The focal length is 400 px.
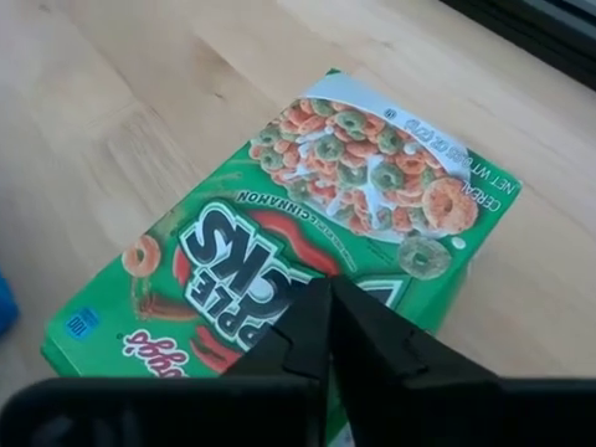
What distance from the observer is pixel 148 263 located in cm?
12.3

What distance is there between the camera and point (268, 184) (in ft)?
0.44

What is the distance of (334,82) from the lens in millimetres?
154

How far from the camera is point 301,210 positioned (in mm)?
129

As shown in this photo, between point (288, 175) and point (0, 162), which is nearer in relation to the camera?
point (288, 175)

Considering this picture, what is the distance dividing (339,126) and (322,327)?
8.8cm

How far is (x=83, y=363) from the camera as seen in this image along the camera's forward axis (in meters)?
0.11

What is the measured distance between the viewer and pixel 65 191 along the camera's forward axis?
0.746 ft

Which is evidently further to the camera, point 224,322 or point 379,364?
point 224,322

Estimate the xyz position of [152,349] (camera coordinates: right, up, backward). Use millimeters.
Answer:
(-41, -36, -112)

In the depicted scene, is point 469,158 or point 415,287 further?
point 469,158

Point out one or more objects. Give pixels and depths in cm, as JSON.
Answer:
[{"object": "green cereal box", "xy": [299, 236], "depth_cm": 12.5}]

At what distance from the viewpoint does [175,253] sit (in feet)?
0.41

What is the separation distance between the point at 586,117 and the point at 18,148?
33.8cm

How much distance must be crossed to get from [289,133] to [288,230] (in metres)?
0.04

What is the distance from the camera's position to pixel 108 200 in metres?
0.22

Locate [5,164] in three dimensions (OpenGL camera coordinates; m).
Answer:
(-0.177, 0.036, -0.235)

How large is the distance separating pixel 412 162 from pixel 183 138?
151 millimetres
